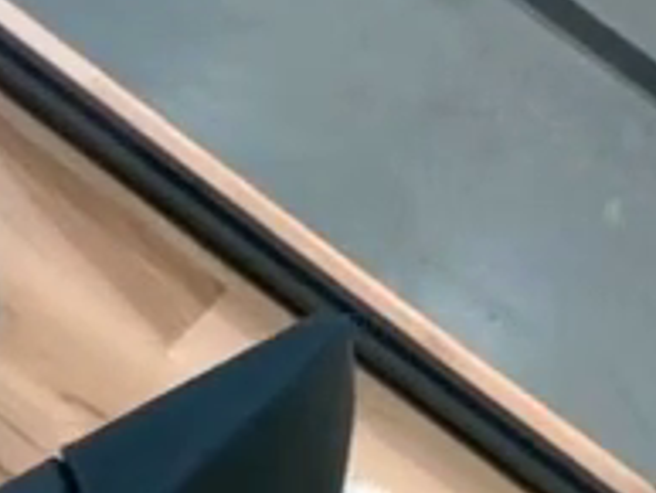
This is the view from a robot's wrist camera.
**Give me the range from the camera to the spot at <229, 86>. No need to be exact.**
1.7m.

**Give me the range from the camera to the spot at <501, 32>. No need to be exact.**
1.8m.

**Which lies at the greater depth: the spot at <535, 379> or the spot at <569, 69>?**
The spot at <569, 69>.

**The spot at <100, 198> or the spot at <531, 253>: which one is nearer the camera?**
The spot at <100, 198>.

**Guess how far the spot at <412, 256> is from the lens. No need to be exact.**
1.6m.

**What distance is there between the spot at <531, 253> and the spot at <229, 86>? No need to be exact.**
0.5m.

